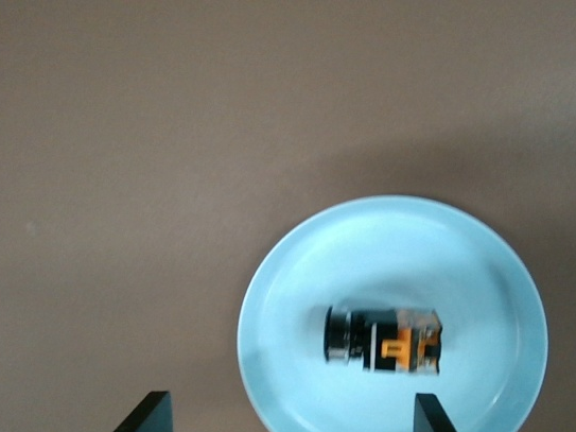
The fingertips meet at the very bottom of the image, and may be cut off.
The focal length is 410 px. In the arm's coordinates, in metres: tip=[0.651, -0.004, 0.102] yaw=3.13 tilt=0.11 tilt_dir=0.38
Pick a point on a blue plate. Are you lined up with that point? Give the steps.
Blue plate: pixel (380, 252)
Spot straight below the gripper: (318, 335)
Gap right in the picture ~ 0.038 m
Gap up in the picture ~ 0.054 m
Picture right, in the arm's axes = (cos(yaw), sin(yaw)) = (cos(3.13), sin(3.13)) = (-1.000, 0.012)
Picture up, in the arm's axes = (-sin(yaw), cos(yaw)) = (-0.012, -1.000)
Move = gap right * picture right + gap up * picture up = 0.038 * (-1.000, 0.012) + 0.054 * (-0.012, -1.000) = (-0.039, -0.054) m
Target = tip + move = (0.651, -0.004) + (-0.039, -0.054) = (0.612, -0.058) m
Length of the move = sqrt((-0.039)**2 + (-0.054)**2) = 0.067 m
Lined up (within 0.02 m)? 0.067 >= 0.02, so no
